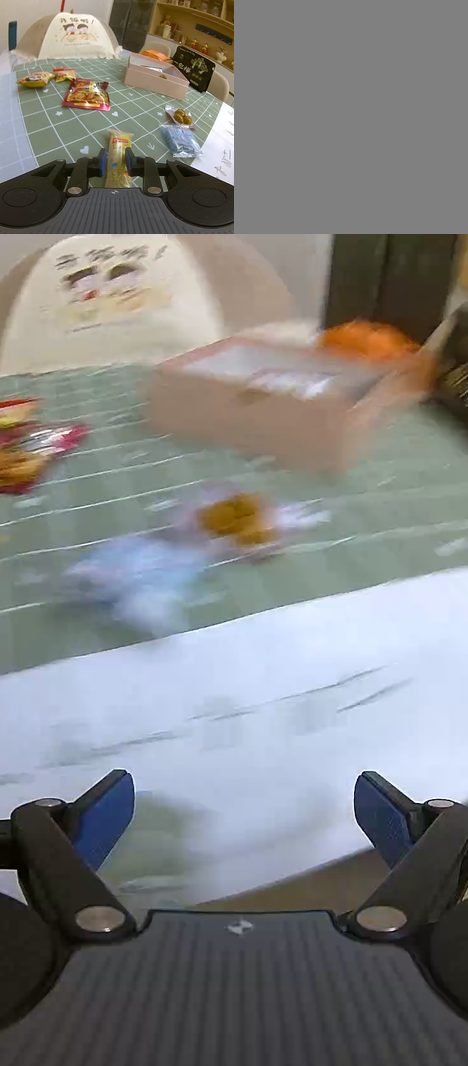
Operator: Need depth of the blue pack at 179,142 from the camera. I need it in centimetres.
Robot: around 22.0 centimetres
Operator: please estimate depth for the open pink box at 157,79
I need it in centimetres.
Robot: around 37.2 centimetres
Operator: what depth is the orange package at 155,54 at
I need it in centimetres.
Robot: around 60.3 centimetres
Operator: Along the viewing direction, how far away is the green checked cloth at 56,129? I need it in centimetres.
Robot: around 20.6 centimetres
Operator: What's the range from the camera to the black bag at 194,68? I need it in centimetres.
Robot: around 54.3 centimetres
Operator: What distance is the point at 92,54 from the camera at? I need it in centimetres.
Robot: around 56.6 centimetres
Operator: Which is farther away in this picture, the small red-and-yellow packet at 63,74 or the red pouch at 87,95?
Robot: the small red-and-yellow packet
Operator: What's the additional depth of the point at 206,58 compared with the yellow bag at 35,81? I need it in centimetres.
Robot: around 21.0 centimetres
